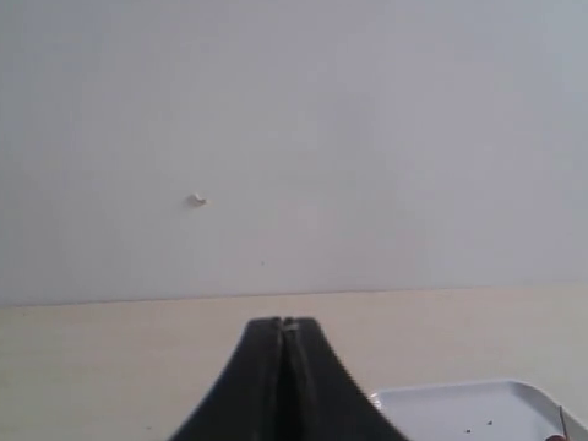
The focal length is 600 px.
Estimate the distance that separates the surface at (116,96) and the surface at (495,281). Measure in centimetres. Answer in a sentence. The segment joining the surface at (116,96) and the surface at (495,281) has a length of 57.2 centimetres.
Answer this for the image: the surface at (330,191) closer to the camera than the surface at (495,281)? Write 1 for yes and 0 for no. 1
Between the surface at (330,191) and the surface at (555,288), how far is it, in centimetres? Answer in a sentence. From the surface at (555,288) to the surface at (330,191) it is 39.8 centimetres.
Estimate the camera's range to the surface at (555,288). Measure in centimetres. Answer in a sentence. The distance between the camera and the surface at (555,288) comes out to 89.5 centimetres.
Is the surface at (257,36) nearer to the point the photo was taken from than the surface at (510,222)? Write 1 for yes and 0 for no. 1
